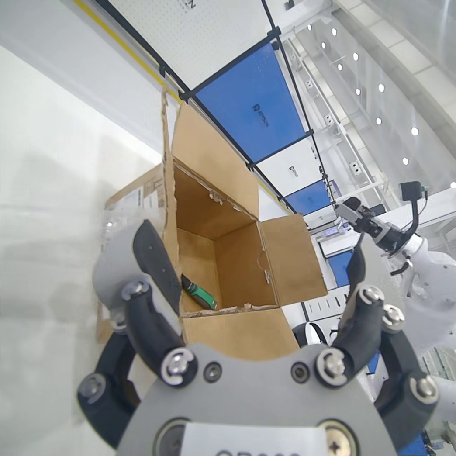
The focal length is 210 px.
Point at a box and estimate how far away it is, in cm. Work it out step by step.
Position in the image: (198, 198)
Endpoints: (142, 176), (285, 321)
Span in the image = √((285 - 142)² + (321 - 176)²) = 204 px
Physical span ≈ 40.8 cm
Distance from the camera = focal length · physical span / span in the image = 210 · 40.8 / 204 = 42.0 cm
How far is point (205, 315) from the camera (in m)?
0.263
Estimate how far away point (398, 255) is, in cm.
40.7
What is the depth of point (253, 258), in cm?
52.7
